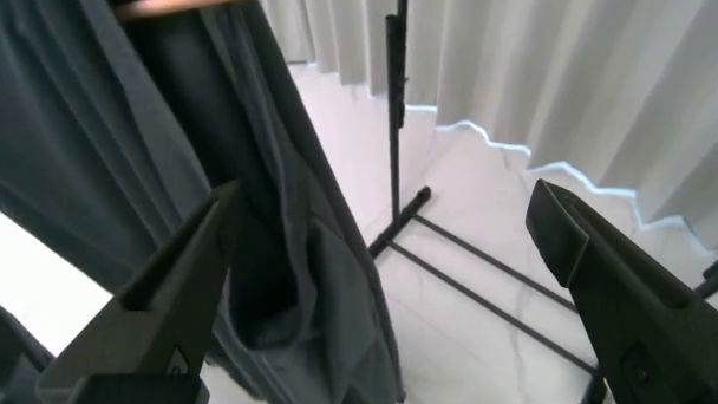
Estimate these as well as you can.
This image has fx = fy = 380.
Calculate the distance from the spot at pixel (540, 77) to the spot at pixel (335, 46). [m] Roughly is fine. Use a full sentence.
The straight-line distance between the spot at pixel (540, 77) and the spot at pixel (335, 46) is 0.9 metres.
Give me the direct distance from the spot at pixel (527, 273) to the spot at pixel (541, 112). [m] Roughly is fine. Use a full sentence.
distance from the spot at pixel (527, 273) to the spot at pixel (541, 112) is roughly 0.6 metres
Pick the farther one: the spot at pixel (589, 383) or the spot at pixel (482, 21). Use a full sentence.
Comparing how far the spot at pixel (589, 383) and the spot at pixel (482, 21) are from the camera, the farther is the spot at pixel (482, 21).
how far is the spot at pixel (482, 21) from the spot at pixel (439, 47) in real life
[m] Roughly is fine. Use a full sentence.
A string stretched from the spot at pixel (439, 47) to the spot at pixel (482, 21) would measure 0.2 metres.
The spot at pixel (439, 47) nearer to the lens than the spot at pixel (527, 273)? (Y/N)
N
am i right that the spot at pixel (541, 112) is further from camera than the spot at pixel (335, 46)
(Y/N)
N
